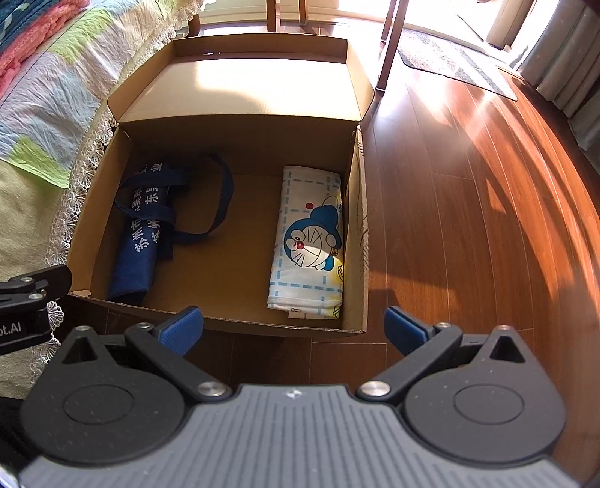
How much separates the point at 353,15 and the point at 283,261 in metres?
1.225

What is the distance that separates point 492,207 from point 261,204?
59.7 cm

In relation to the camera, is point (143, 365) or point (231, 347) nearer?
point (143, 365)

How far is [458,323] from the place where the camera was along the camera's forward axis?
0.483 meters

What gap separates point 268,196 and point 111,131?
376 millimetres

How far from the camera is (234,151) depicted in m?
0.349

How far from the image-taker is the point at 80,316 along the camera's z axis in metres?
0.468

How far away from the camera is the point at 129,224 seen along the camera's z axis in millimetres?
324

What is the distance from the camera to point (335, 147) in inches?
13.10

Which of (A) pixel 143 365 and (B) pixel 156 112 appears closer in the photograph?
(A) pixel 143 365

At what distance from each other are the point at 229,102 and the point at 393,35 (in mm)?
547

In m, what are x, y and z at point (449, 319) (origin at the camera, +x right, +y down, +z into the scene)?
(0.317, 0.156, 0.487)

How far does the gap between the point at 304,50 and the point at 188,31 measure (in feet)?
2.336

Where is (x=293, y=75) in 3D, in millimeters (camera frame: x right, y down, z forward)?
(1, -235, 346)

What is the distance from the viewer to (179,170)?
35.2cm

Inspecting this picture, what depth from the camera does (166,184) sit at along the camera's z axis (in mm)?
339

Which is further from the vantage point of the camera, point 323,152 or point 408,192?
point 408,192

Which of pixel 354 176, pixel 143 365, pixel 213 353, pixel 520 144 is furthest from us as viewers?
pixel 520 144

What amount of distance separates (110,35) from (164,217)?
1.415ft

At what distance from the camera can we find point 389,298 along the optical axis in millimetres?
503

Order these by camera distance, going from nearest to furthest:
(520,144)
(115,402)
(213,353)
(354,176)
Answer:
(115,402) → (354,176) → (213,353) → (520,144)

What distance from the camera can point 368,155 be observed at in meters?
0.625

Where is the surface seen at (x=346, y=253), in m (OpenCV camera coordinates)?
(0.063, 0.013, 0.323)
